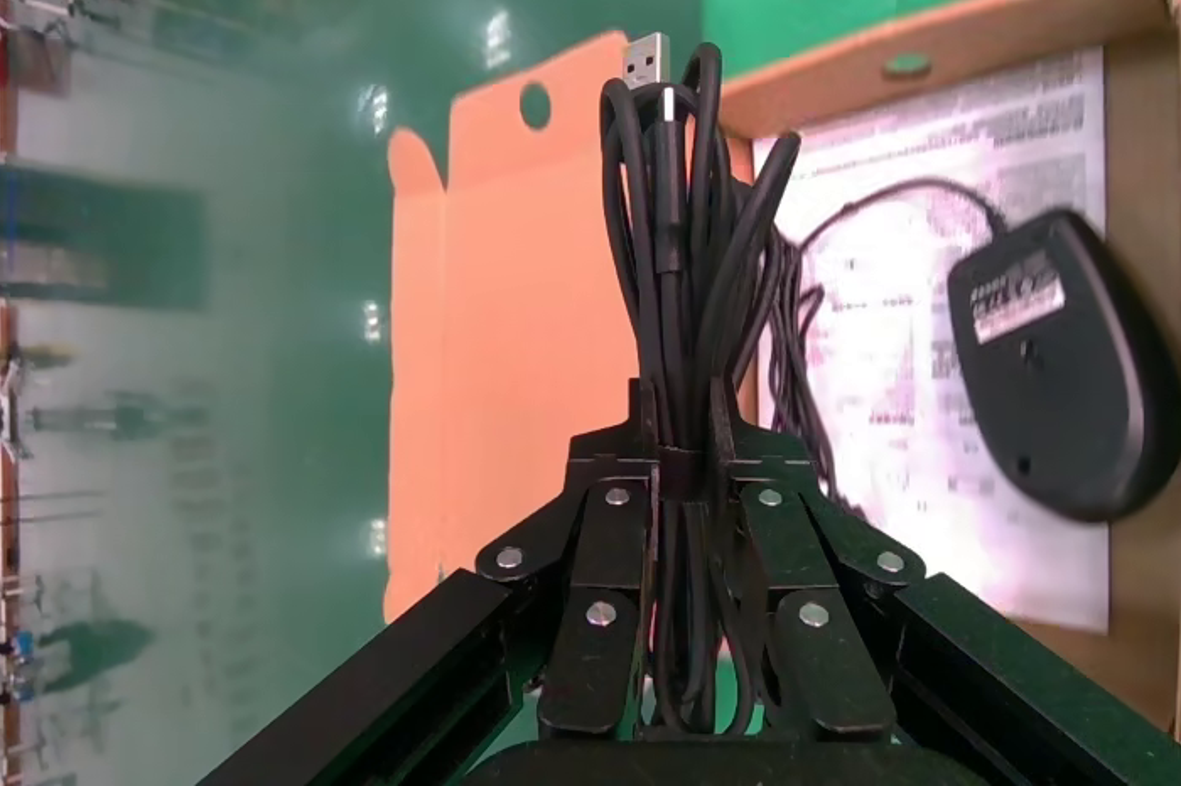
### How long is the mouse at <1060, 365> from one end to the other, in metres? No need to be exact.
End to end, the mouse at <1060, 365> spans about 0.10 metres.

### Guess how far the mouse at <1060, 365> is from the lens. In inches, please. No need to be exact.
The distance between the lens and the mouse at <1060, 365> is 10 inches.

